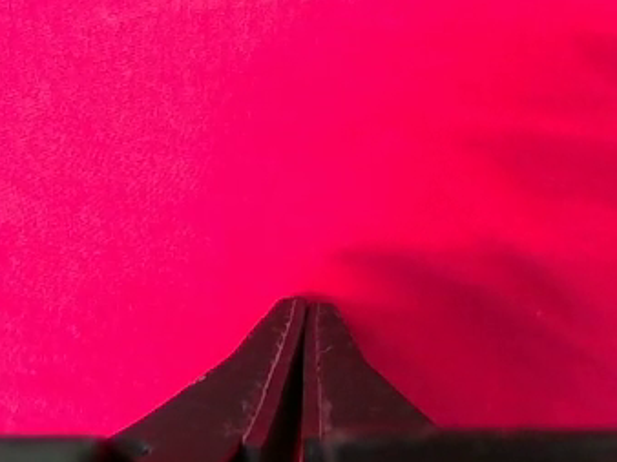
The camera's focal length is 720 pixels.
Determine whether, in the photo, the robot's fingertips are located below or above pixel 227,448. above
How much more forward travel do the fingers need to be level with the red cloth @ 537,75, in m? 0.025 m
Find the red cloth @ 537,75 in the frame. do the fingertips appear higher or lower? lower
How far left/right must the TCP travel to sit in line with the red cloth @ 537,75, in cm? 4.3 cm to the right
